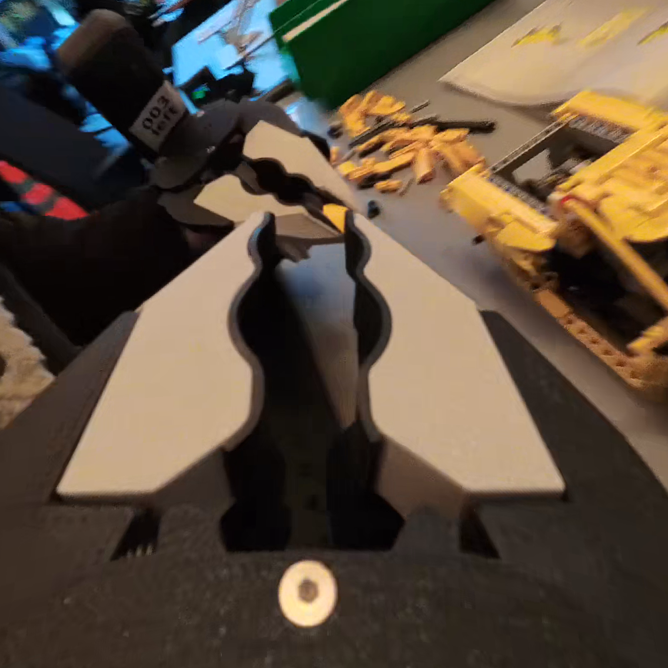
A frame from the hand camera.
Pixel column 263, row 42 lies at roughly 37.5 inches from the camera.
Of pixel column 64, row 109 and pixel column 407, row 416, the one nearer the lens is pixel column 407, row 416.
Pixel column 183, row 30 and pixel column 109, row 404 are 129.3 inches apart.
The range from the camera to pixel column 526, row 453 is 2.8 inches.
